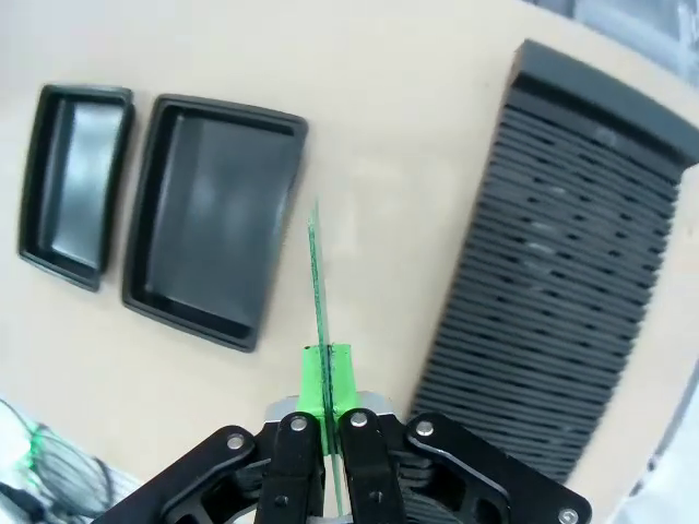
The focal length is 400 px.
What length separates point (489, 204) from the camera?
10.99 inches

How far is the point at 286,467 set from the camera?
0.086 meters

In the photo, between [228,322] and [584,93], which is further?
[228,322]

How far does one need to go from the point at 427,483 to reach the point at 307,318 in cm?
23.8

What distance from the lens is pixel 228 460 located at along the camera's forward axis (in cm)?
9.0

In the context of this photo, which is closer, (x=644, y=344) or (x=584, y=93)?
(x=584, y=93)

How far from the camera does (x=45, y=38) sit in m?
0.309

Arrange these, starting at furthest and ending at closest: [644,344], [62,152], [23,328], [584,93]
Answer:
[23,328], [62,152], [644,344], [584,93]

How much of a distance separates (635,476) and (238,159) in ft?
1.734

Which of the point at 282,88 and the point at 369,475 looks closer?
the point at 369,475

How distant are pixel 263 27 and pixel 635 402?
495 mm

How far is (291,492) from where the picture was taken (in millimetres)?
78

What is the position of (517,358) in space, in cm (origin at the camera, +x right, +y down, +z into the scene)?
(13.6, 7.1, 29.8)

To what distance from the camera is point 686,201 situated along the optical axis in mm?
274

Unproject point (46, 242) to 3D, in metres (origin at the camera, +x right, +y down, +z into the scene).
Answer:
(-0.337, -0.032, 0.346)

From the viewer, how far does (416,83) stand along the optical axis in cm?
28.6

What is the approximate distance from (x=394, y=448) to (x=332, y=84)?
27.8 cm

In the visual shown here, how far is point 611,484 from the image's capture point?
0.325 meters

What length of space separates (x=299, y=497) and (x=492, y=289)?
0.247m

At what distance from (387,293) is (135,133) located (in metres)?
0.273

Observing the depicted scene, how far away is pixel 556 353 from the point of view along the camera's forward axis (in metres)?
0.293

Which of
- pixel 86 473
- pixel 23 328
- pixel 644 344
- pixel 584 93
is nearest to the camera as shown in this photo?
pixel 584 93

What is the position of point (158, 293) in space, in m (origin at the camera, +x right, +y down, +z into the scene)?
(-0.177, 0.020, 0.337)
